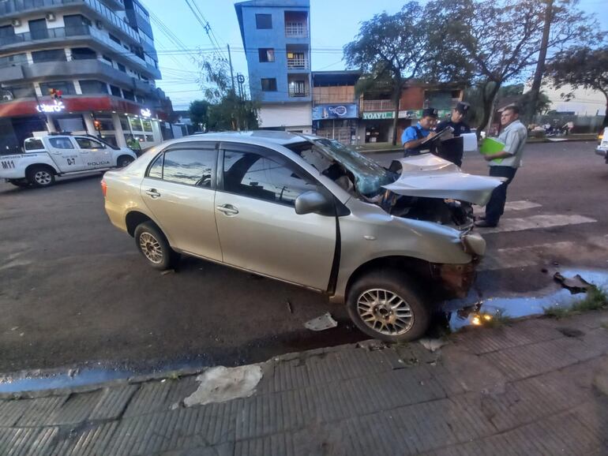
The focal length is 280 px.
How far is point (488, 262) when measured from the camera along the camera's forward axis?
144 inches

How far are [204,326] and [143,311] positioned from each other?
0.78m

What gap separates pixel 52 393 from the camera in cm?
204

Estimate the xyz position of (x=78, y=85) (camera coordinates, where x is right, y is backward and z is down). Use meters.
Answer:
(-21.27, -26.55, -13.45)

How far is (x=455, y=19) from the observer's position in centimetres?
1873

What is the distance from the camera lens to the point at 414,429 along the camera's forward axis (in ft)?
5.47

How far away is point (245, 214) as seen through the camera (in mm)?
2641

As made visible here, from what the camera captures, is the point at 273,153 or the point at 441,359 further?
the point at 273,153

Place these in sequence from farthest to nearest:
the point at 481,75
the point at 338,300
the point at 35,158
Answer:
the point at 481,75
the point at 35,158
the point at 338,300

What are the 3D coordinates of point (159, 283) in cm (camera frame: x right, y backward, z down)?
(-180, -351, 69)

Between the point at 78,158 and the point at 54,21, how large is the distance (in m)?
28.3

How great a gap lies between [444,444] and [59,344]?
10.6ft

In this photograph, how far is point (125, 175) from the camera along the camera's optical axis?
354 centimetres

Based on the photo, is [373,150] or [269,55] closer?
[373,150]

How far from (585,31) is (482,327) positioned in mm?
28635

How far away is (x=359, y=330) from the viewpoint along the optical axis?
106 inches

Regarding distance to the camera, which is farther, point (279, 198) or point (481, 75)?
point (481, 75)

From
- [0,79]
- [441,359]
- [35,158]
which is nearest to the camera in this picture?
[441,359]

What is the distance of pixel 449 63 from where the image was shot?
19.7 m

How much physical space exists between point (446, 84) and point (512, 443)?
83.5ft

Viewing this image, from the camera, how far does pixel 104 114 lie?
2808cm

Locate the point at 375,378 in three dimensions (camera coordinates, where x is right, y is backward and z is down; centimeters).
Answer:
(52, -203, 109)

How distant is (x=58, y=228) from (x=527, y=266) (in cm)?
820
